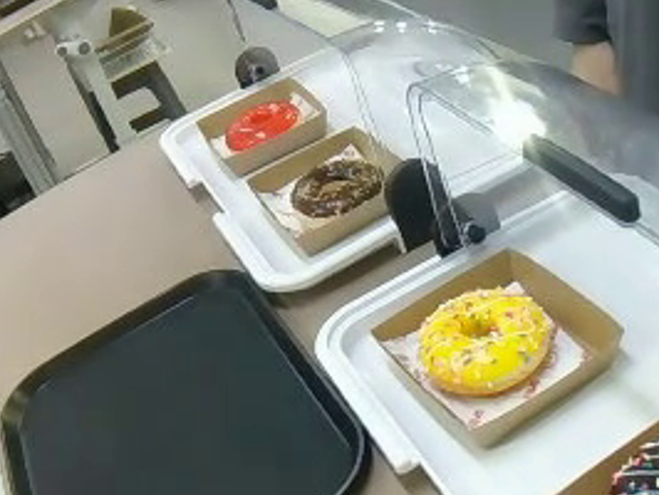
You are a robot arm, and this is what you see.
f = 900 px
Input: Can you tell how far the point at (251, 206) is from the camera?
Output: 90.3 centimetres.
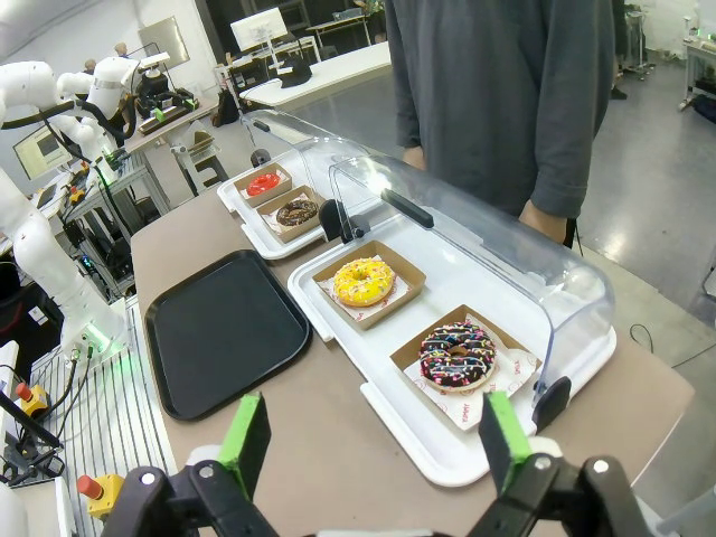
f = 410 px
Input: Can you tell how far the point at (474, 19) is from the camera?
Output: 46.9 centimetres.
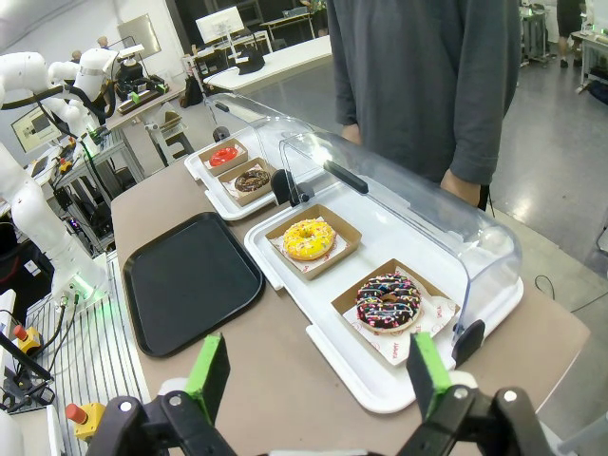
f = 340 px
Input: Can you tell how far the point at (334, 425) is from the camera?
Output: 38.5 centimetres.
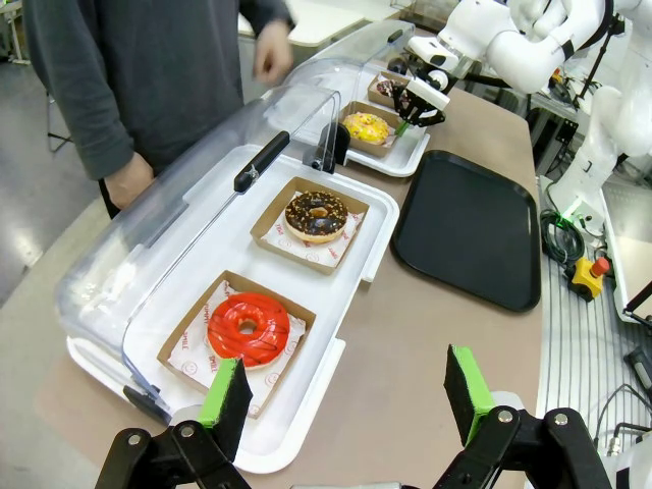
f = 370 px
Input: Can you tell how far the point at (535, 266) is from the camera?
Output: 57.8 centimetres.
